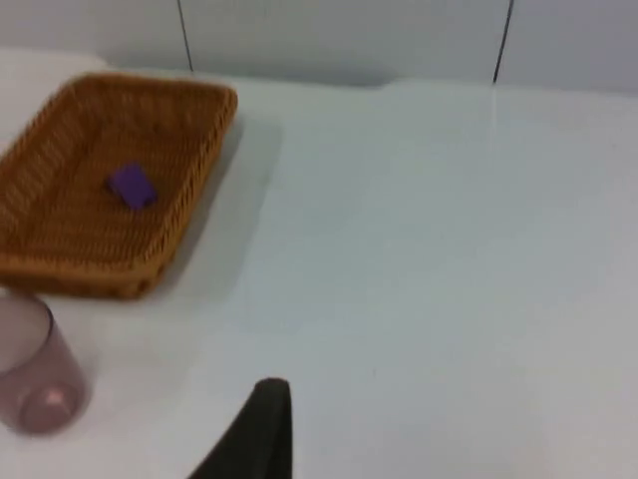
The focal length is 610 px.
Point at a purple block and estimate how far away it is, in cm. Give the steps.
Pixel: (131, 186)
Edge pixels: (119, 169), (144, 207)
Size in pixels = √((144 - 119)² + (207 - 169)²) = 45 px
True size ≈ 4.5 cm
Distance from the camera = focal length · true size / size in pixels = 610 · 4.5 / 45 = 61.0 cm
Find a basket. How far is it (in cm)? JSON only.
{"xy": [101, 274], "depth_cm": 50.0}
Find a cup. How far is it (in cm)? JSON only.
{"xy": [30, 364], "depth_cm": 40.5}
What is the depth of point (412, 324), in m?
0.520
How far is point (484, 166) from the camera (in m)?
0.675
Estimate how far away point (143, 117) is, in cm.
71.3
